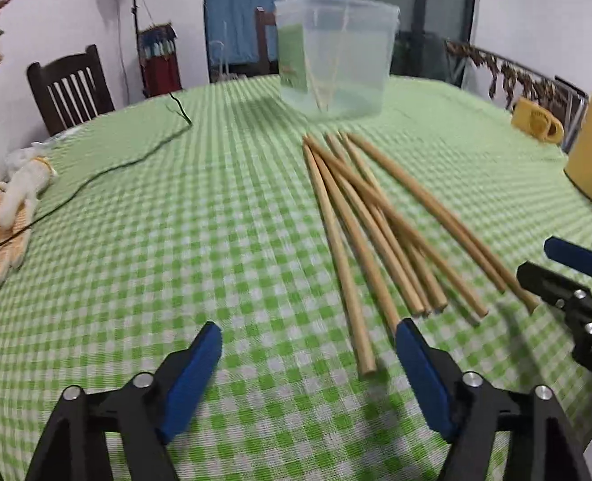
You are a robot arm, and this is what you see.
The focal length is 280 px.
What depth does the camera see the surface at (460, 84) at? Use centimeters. 206.1 cm.
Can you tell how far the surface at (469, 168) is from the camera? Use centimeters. 26.7 cm.
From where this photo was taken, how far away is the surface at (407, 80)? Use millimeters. 632 mm.
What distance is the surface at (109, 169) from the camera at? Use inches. 10.7 in.
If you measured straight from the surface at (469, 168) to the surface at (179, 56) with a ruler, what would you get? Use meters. 1.824 m.
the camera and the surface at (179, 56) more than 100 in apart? No.
